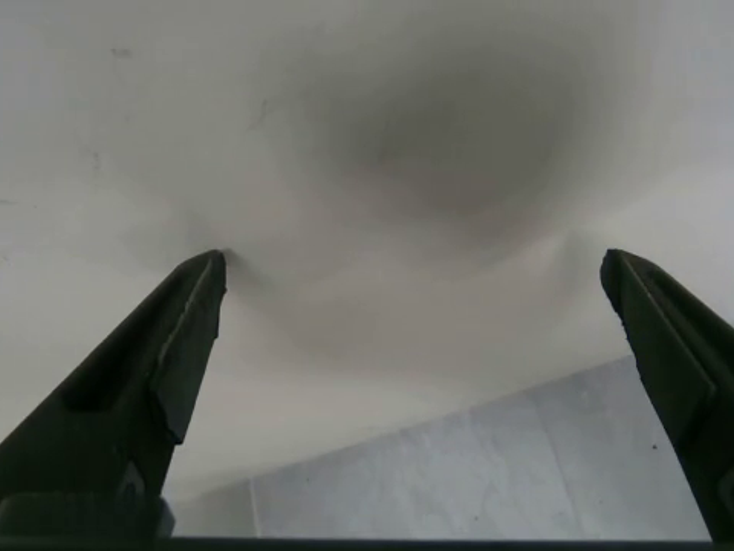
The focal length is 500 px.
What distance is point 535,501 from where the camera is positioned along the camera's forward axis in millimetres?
639

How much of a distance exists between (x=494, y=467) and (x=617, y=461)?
16.0 cm

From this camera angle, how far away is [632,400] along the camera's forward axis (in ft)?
1.942

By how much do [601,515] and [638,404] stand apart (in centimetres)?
14.0

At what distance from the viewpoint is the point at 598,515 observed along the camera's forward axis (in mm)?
591

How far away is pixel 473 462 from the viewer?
2.299 feet

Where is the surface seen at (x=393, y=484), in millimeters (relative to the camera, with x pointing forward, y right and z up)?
(771, 41, -325)

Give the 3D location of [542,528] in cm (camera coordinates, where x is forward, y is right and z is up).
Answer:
(62.8, 22.4, -32.4)

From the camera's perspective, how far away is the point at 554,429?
25.26 inches

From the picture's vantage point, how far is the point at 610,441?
599mm

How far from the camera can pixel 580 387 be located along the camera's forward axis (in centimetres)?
63.1

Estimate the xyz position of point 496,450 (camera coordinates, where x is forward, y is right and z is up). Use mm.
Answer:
(684, 179, -243)

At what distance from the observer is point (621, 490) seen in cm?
58.1

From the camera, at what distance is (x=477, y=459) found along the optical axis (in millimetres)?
697
